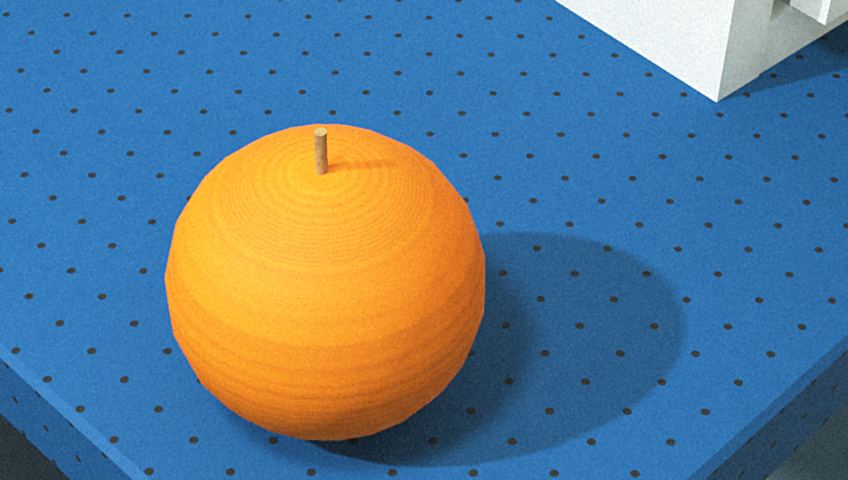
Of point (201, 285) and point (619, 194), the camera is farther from point (619, 194).
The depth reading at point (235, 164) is 32.9 centimetres.
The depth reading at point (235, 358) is 31.7 centimetres.
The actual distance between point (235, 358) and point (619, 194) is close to 13.2 centimetres.
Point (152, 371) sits 36.5 centimetres from the camera.
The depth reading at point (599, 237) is 39.9 centimetres.
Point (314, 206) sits 31.5 centimetres from the camera.
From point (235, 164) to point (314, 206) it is 2.4 centimetres.
